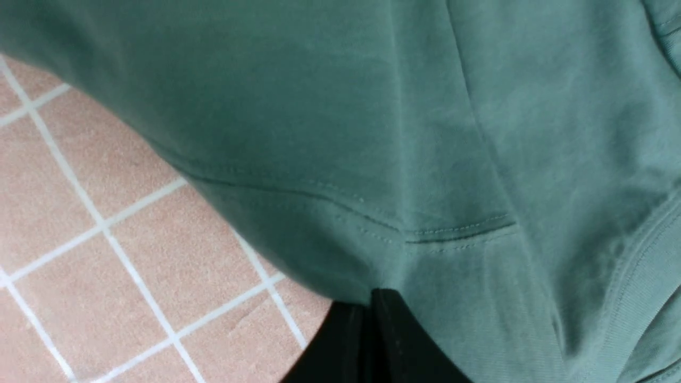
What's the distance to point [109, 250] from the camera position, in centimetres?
17.8 cm, roughly.
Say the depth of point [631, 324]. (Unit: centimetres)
Estimated at 19.2 cm.
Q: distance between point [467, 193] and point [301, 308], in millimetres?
Roughly 77 mm.
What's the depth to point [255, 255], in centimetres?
18.2 cm, roughly.
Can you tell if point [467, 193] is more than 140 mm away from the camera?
Yes.
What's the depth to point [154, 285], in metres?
Close to 0.180 m.
